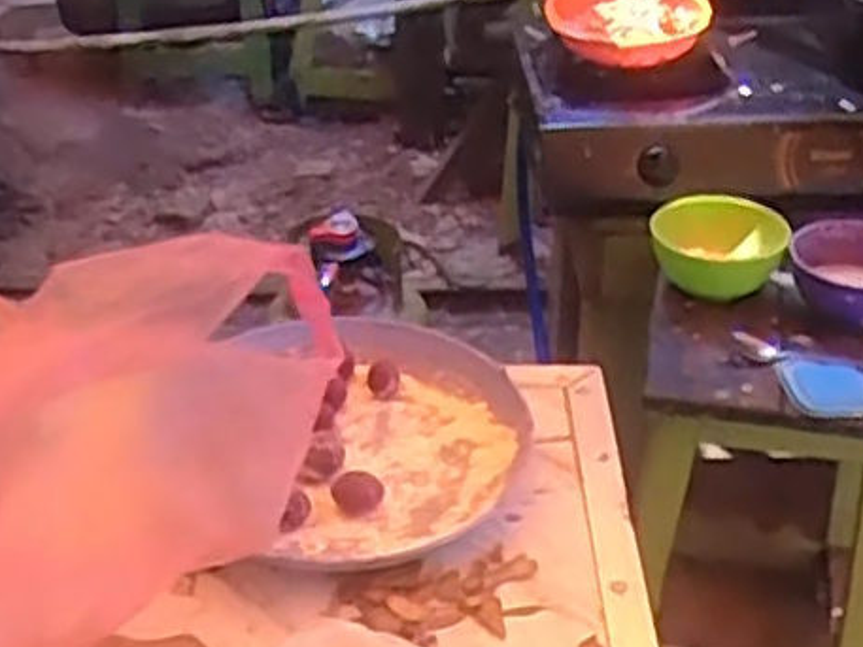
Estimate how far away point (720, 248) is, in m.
1.394
